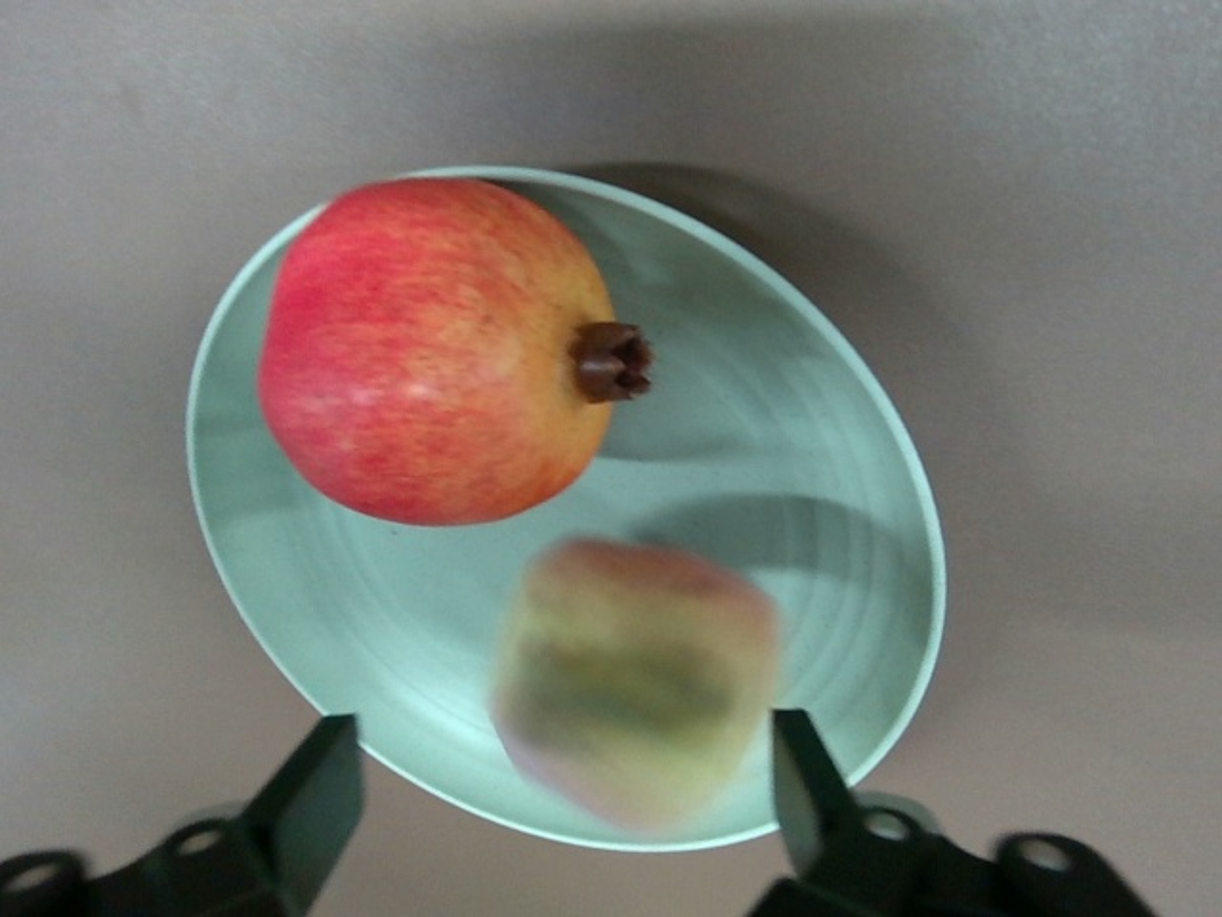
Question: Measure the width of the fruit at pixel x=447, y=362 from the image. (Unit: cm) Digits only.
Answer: 7.9

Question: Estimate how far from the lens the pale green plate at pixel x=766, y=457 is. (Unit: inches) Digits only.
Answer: 7.8

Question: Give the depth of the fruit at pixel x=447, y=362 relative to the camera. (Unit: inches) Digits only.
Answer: 5.7

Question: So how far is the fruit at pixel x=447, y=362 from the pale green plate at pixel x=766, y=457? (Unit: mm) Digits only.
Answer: 92

